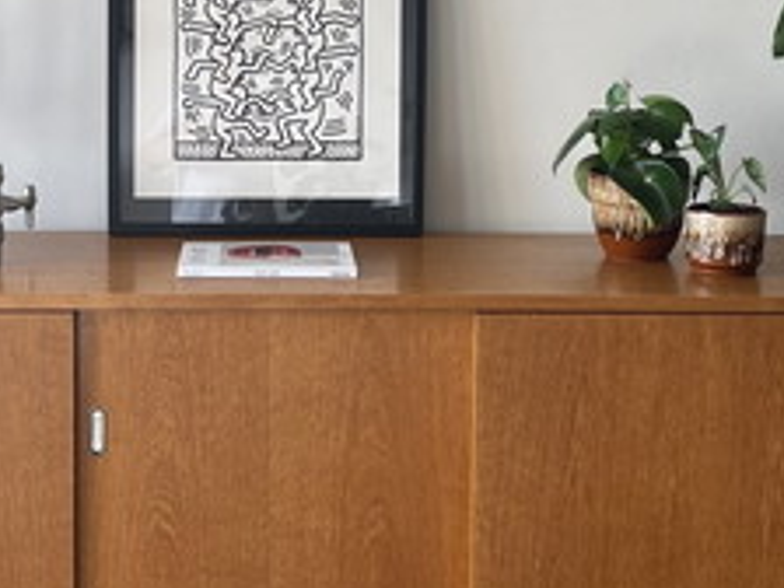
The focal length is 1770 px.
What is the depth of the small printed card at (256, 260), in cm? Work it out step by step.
Endpoints: (178, 260), (356, 261)
True size ≈ 26.0 cm
Size in the image = √((356 - 178)² + (261 - 260)²) = 178 px
Depth = focal length × true size / size in the image = 1770 × 26.0 / 178 = 258.5 cm
